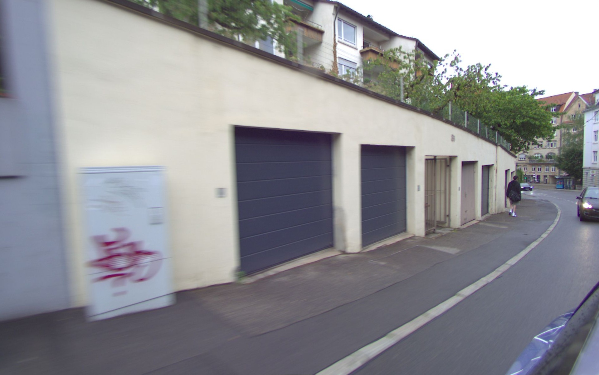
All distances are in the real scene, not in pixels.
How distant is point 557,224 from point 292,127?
12.3m

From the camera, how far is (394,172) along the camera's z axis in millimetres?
7911

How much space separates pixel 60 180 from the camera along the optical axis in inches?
123

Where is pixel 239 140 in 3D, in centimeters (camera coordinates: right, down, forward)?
(-84, -63, 469)

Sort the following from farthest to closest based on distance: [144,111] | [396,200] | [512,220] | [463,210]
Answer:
[512,220]
[463,210]
[396,200]
[144,111]

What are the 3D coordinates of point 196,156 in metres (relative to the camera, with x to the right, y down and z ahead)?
(-1.31, -0.34, 4.08)

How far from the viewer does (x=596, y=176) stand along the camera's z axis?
55463 millimetres

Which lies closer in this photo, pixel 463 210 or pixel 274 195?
pixel 274 195

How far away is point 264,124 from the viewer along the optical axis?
4.83 metres

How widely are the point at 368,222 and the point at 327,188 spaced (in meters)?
1.51

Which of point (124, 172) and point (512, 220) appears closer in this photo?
point (124, 172)

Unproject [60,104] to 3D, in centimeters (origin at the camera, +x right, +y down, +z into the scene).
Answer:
(-234, -76, 308)

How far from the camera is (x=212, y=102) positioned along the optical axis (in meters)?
4.24

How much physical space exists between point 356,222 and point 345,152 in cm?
144

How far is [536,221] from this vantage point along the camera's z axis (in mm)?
12279

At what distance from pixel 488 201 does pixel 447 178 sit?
5850 mm

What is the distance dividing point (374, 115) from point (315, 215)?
2.58 m

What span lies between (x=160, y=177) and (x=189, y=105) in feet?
3.56

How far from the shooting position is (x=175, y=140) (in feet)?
12.8

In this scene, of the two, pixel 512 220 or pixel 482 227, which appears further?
pixel 512 220

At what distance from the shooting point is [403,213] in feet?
27.3

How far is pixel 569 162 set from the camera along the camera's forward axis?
63.5 m

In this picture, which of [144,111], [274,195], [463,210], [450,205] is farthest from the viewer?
[463,210]
